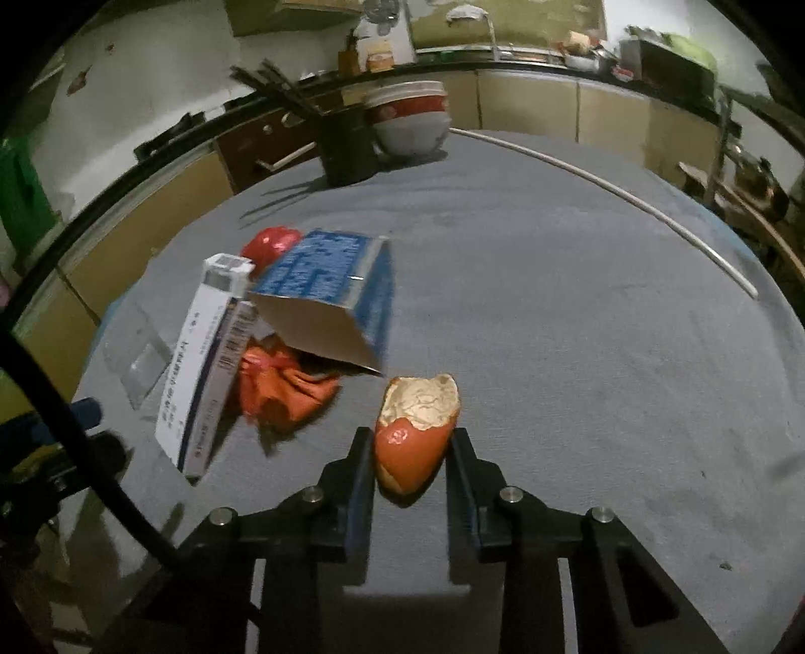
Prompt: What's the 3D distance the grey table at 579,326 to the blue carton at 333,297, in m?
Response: 0.135 metres

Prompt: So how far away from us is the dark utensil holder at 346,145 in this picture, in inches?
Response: 12.2 inches

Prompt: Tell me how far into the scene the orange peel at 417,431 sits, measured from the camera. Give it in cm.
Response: 10.5 centimetres

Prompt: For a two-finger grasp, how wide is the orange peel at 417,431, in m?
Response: 0.028 metres

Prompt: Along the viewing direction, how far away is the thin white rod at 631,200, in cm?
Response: 24.5 centimetres

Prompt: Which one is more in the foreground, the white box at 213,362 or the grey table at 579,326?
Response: the white box

